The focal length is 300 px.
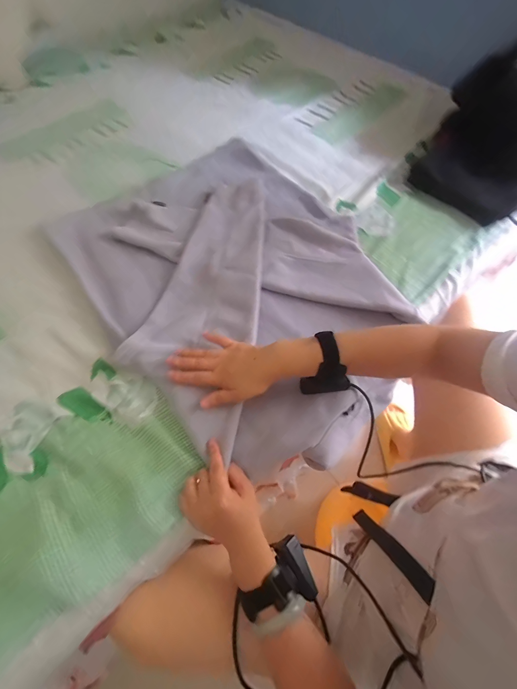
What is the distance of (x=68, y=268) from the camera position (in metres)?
0.554

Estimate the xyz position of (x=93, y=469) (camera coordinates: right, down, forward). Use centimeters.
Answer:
(-22.7, 17.2, 41.2)

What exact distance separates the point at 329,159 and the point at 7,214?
741mm

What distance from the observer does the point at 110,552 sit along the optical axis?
1.205ft

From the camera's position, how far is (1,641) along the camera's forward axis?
0.327m

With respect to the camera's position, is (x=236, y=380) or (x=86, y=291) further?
(x=86, y=291)

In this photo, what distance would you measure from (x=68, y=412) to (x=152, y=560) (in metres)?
0.244

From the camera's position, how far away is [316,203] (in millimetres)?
630

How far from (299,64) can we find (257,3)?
0.514 meters

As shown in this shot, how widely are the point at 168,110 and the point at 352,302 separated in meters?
0.758

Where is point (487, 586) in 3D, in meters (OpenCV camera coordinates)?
(0.175, 0.185, 0.229)

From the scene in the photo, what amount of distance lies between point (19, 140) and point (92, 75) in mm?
341

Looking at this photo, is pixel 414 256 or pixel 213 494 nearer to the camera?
pixel 213 494

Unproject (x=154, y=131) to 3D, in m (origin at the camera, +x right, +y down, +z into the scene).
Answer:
(-0.284, -0.583, 0.817)

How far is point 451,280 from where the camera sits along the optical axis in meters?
0.550

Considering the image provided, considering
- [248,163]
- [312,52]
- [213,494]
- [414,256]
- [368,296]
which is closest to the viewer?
[213,494]

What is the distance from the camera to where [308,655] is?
0.313 m

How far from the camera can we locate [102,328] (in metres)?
0.511

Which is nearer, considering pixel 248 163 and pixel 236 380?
pixel 236 380

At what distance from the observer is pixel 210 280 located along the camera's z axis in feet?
1.805

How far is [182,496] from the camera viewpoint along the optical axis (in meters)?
0.388

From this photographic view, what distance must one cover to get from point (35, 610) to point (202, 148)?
947 mm

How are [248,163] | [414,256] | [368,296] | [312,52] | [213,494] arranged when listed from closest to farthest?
[213,494]
[368,296]
[414,256]
[248,163]
[312,52]
